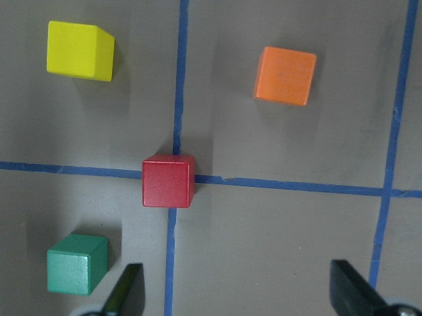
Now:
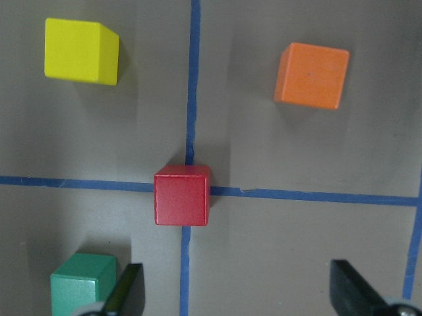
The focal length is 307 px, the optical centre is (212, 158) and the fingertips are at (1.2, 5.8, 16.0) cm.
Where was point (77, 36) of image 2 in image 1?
[76, 37]
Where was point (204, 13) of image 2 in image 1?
[191, 19]
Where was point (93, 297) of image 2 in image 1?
[85, 272]
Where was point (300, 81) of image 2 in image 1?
[272, 81]
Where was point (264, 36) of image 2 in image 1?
[245, 40]
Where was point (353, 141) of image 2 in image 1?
[323, 135]
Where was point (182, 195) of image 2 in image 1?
[167, 180]
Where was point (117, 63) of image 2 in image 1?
[112, 62]
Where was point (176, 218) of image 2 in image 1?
[161, 200]
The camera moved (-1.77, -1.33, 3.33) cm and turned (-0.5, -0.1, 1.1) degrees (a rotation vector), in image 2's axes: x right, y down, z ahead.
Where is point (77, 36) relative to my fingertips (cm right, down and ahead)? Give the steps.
In image 1: (76, 37)
Lens distortion: small
Without the rotation = (76, 37) rotated by (0.5, 0.1, -1.1) degrees = (74, 37)
Disparity in x = 74 - 77 = -3 px, too small to triangulate
Depth by eye ~ 26.1 cm
Right of the camera = (x - centre x) * depth / focal length = (77 - 212) * 26.1 / 307 = -11.5 cm
Down from the camera = (y - centre y) * depth / focal length = (36 - 158) * 26.1 / 307 = -10.4 cm
Offset = (right, down, depth) - fingertips = (-11.5, -10.4, 26.1) - (1.2, 5.8, 16.0) = (-12.7, -16.2, 10.1) cm
Between the fingers? no
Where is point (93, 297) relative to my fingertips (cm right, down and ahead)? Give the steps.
In image 1: (85, 272)
Lens distortion: small
Without the rotation = (85, 272) rotated by (0.5, 0.1, -1.1) degrees = (88, 271)
Disparity in y = 271 - 297 = -26 px
Pixels from centre = 271 - 158 = 113 px
Depth = (focal length * move down - pixels from centre * move ahead) / disparity = (307 * (-1.33) - 113 * 3.33) / (-26) = (-408.31 - 376.29) / (-26) = -784.6 / (-26) = 30.2 cm
Right of the camera ~ -11.8 cm
Down from the camera ~ 13.8 cm
Offset = (right, down, depth) - fingertips = (-11.8, 13.8, 30.2) - (1.2, 5.8, 16.0) = (-13.0, 8.0, 14.2) cm
Between the fingers? no
